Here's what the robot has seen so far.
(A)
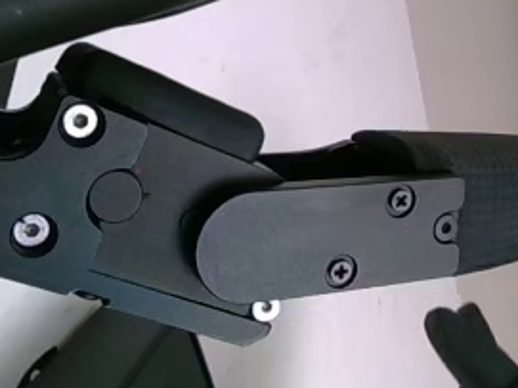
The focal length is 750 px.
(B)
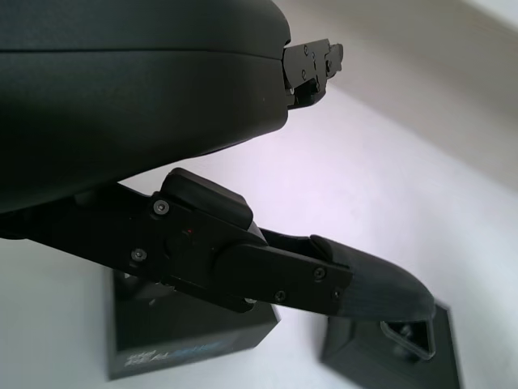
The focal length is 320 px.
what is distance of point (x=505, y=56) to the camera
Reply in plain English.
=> About 0.393 meters from the camera.
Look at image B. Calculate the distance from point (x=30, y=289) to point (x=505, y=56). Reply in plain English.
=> Close to 0.538 meters.
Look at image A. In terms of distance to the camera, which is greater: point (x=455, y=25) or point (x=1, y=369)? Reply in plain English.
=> Farther: point (x=455, y=25)
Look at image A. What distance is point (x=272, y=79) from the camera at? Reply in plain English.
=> Roughly 0.332 meters.
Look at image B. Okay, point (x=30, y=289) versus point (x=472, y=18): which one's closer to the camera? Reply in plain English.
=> It looks like point (x=30, y=289) is nearer.
